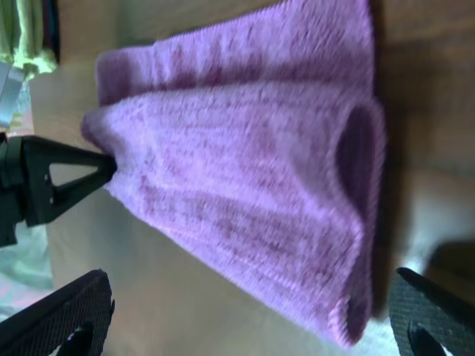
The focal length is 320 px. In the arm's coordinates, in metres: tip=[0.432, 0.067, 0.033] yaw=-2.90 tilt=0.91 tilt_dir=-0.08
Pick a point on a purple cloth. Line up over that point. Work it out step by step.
Purple cloth: pixel (236, 123)
Where the gripper would land: (316, 263)
Error right in the image ≈ -0.040 m
Error up in the image ≈ 0.049 m
Image right, in the arm's axes = (cos(yaw), sin(yaw)) = (cos(-2.90), sin(-2.90)) = (-0.971, -0.239)
Image up, in the arm's axes = (-sin(yaw), cos(yaw)) = (0.239, -0.971)
Move = error right × image right + error up × image up = -0.040 × (-0.971, -0.239) + 0.049 × (0.239, -0.971) = (0.051, -0.038) m
Target = tip + move = (0.432, 0.067) + (0.051, -0.038) = (0.483, 0.029) m
Length of the move = √(0.051² + (-0.038)²) = 0.064 m
Already lined up (within 0.02 m)? 0.064 ≥ 0.02, so no
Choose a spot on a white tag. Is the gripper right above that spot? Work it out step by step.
White tag: pixel (1, 77)
Where the gripper would land: (316, 263)
Error right in the image ≈ -0.223 m
Error up in the image ≈ 0.080 m
Image right, in the arm's axes = (cos(yaw), sin(yaw)) = (cos(-2.90), sin(-2.90)) = (-0.971, -0.239)
Image up, in the arm's axes = (-sin(yaw), cos(yaw)) = (0.239, -0.971)
Move = error right × image right + error up × image up = -0.223 × (-0.971, -0.239) + 0.080 × (0.239, -0.971) = (0.236, -0.024) m
Target = tip + move = (0.432, 0.067) + (0.236, -0.024) = (0.668, 0.043) m
Length of the move = √(0.236² + (-0.024)²) = 0.237 m
Lined up (within 0.02 m)? 0.237 ≥ 0.02, so no
